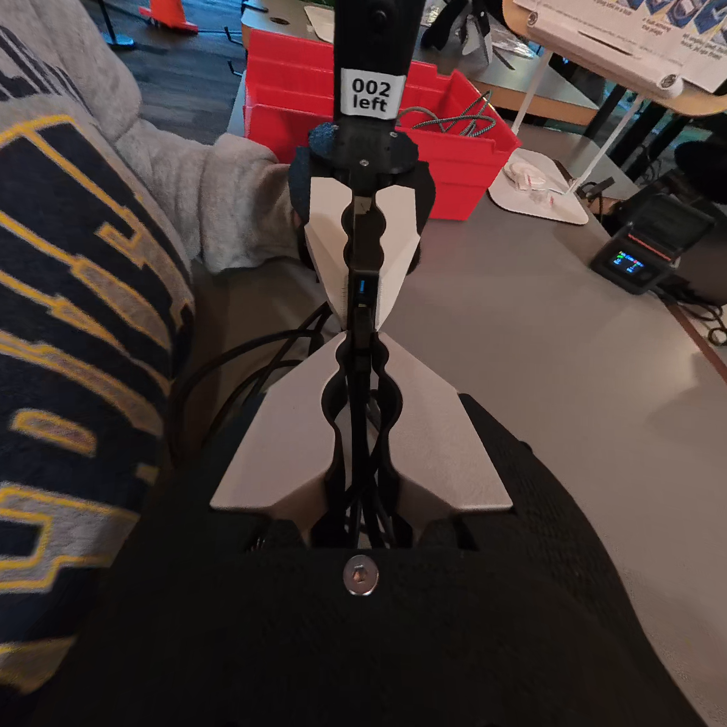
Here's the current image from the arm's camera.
Query: For the usb plug at [361, 326] and the lit screen at [629, 267], whose distance to the camera is larger?
[a] the lit screen [b] the usb plug
Result: a
Query: Find the depth of the point at [186, 128].
[a] 1.740 m [b] 0.464 m [c] 3.371 m [d] 0.898 m
Result: a
Query: Report the depth value at the red bin at [452, 165].
[a] 0.342 m [b] 0.159 m [c] 0.074 m [d] 0.035 m
Result: a
Query: distance from camera to the point at [662, 91]?
[a] 0.168 m [b] 0.081 m [c] 0.351 m [d] 0.732 m
Result: c
Query: Find out if the point at [659, 404] is farther than 0.7 m from the camera
[a] No [b] Yes
Result: a
Query: Can you tell how far the point at [180, 12] is from the camera?
[a] 1.277 m [b] 0.694 m [c] 2.347 m [d] 4.315 m
Result: c
Query: Please give distance of the red bin at [452, 165] from the usb plug at [361, 326].
[a] 0.052 m [b] 0.311 m [c] 0.094 m [d] 0.171 m
Result: b
